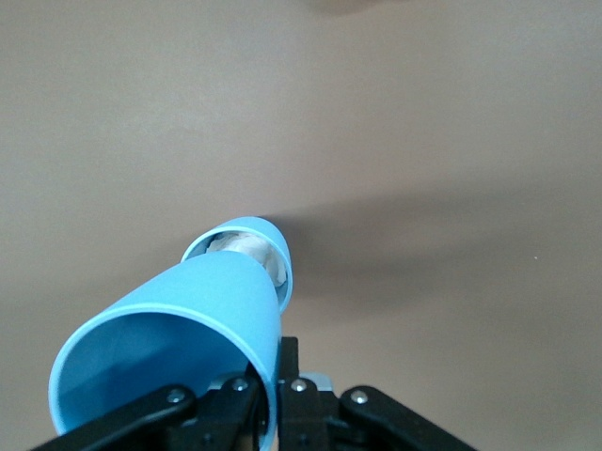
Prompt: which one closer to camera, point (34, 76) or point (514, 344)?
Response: Looks like point (34, 76).

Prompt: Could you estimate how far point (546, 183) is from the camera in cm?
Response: That's 34.3 cm.

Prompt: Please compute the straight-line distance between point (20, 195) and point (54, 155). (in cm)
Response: ~5.3 cm

